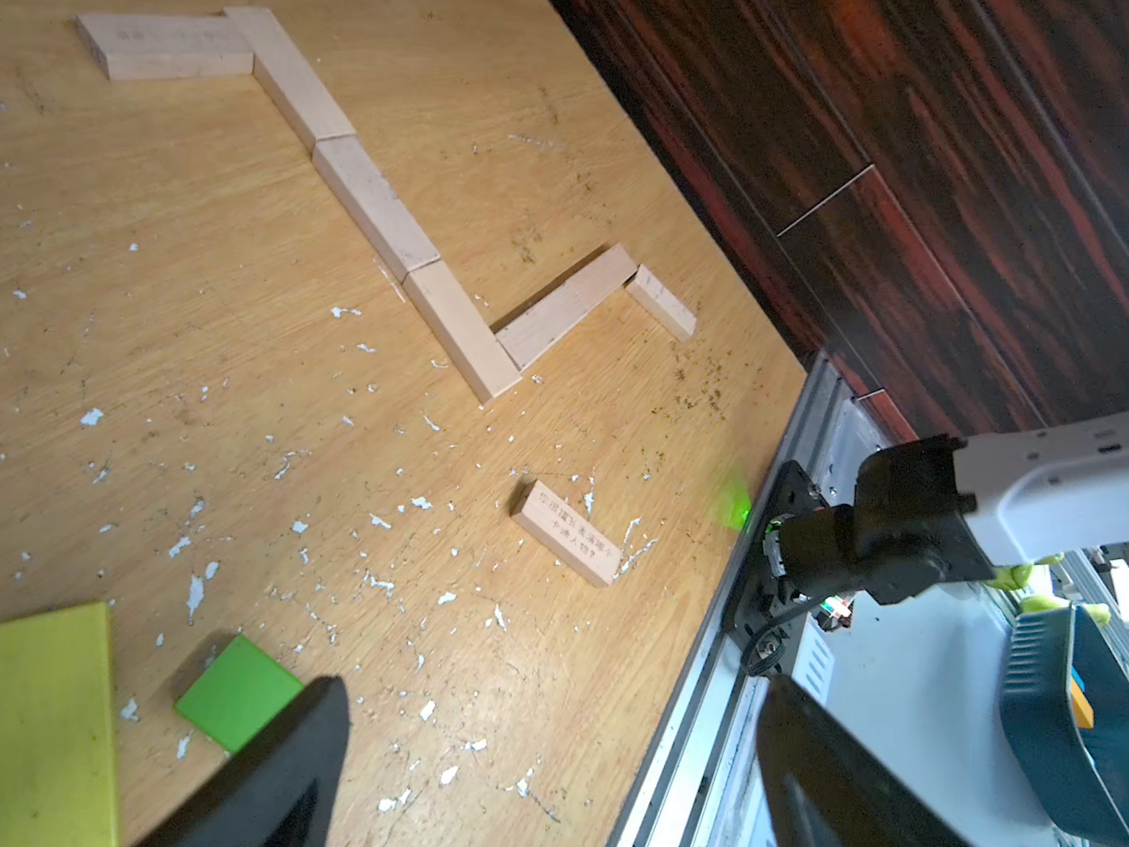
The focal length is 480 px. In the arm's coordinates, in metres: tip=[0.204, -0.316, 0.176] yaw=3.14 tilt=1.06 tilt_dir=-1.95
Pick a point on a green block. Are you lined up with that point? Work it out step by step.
Green block: pixel (246, 689)
Spot straight below the gripper: (342, 697)
Error right in the picture ~ -0.041 m
Error up in the picture ~ 0.003 m
Picture right, in the arm's axes = (cos(yaw), sin(yaw)) = (cos(3.14), sin(3.14)) = (-1.000, 0.002)
Picture up, in the arm's axes = (-sin(yaw), cos(yaw)) = (-0.002, -1.000)
Move = error right * picture right + error up * picture up = -0.041 * (-1.000, 0.002) + 0.003 * (-0.002, -1.000) = (0.041, -0.003) m
Target = tip + move = (0.204, -0.316) + (0.041, -0.003) = (0.245, -0.319) m
Length of the move = sqrt(0.041**2 + (-0.003)**2) = 0.041 m
Lined up (within 0.02 m)? 0.041 >= 0.02, so no
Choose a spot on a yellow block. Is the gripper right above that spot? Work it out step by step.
Yellow block: pixel (54, 785)
Spot straight below the gripper: (342, 697)
Error right in the picture ~ -0.089 m
Error up in the picture ~ -0.023 m
Picture right, in the arm's axes = (cos(yaw), sin(yaw)) = (cos(3.14), sin(3.14)) = (-1.000, 0.002)
Picture up, in the arm's axes = (-sin(yaw), cos(yaw)) = (-0.002, -1.000)
Move = error right * picture right + error up * picture up = -0.089 * (-1.000, 0.002) + (-0.023) * (-0.002, -1.000) = (0.089, 0.023) m
Target = tip + move = (0.204, -0.316) + (0.089, 0.023) = (0.293, -0.293) m
Length of the move = sqrt(0.089**2 + 0.023**2) = 0.092 m
Lined up (within 0.02 m)? 0.092 >= 0.02, so no
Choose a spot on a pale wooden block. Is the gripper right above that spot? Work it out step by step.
Pale wooden block: pixel (437, 293)
Spot straight below the gripper: (342, 697)
Error right in the picture ~ 0.015 m
Error up in the picture ~ 0.210 m
Picture right, in the arm's axes = (cos(yaw), sin(yaw)) = (cos(3.14), sin(3.14)) = (-1.000, 0.002)
Picture up, in the arm's axes = (-sin(yaw), cos(yaw)) = (-0.002, -1.000)
Move = error right * picture right + error up * picture up = 0.015 * (-1.000, 0.002) + 0.210 * (-0.002, -1.000) = (-0.015, -0.210) m
Target = tip + move = (0.204, -0.316) + (-0.015, -0.210) = (0.189, -0.526) m
Length of the move = sqrt((-0.015)**2 + (-0.210)**2) = 0.211 m
Lined up (within 0.02 m)? 0.211 >= 0.02, so no
